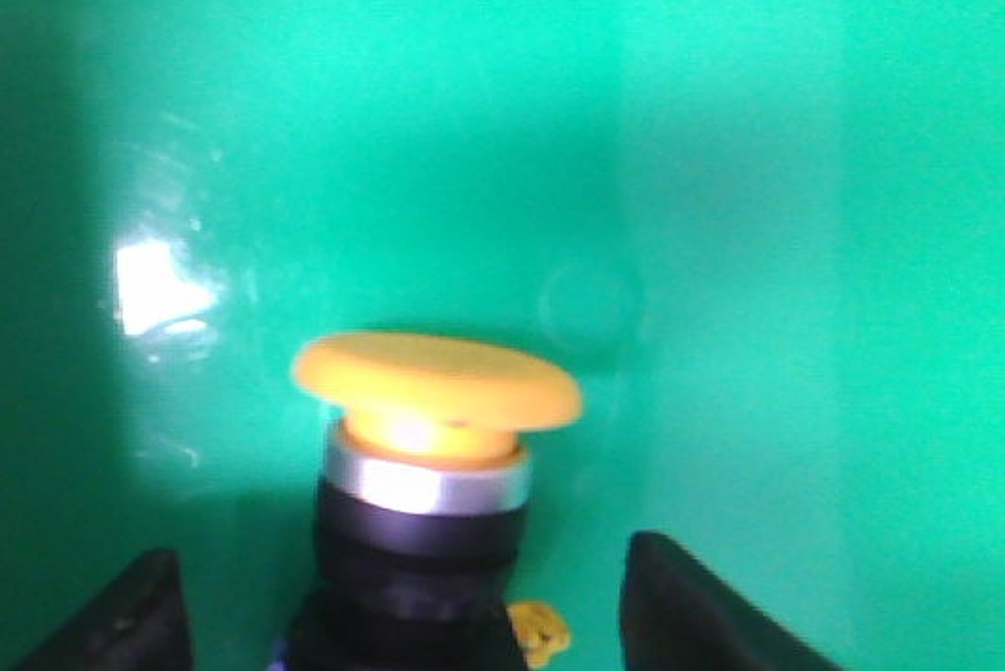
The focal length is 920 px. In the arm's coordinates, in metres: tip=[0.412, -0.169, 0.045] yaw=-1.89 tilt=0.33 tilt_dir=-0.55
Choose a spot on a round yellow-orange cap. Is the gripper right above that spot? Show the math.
Round yellow-orange cap: at (444, 401)
Spot straight below the gripper: (413, 615)
Offset right in the picture ≈ 0.005 m
Offset up in the picture ≈ 0.027 m
Picture right, in the arm's axes = (cos(yaw), sin(yaw)) = (cos(-1.89), sin(-1.89)) = (-0.314, -0.949)
Picture up, in the arm's axes = (-sin(yaw), cos(yaw)) = (0.949, -0.314)
Move = offset right × picture right + offset up × picture up = 0.005 × (-0.314, -0.949) + 0.027 × (0.949, -0.314) = (0.024, -0.013) m
New position = tip + move = (0.412, -0.169) + (0.024, -0.013) = (0.436, -0.182) m
Length of the move = √(0.024² + (-0.013)²) = 0.027 m
Lined up (within 0.02 m)? 0.027 ≥ 0.02, so no
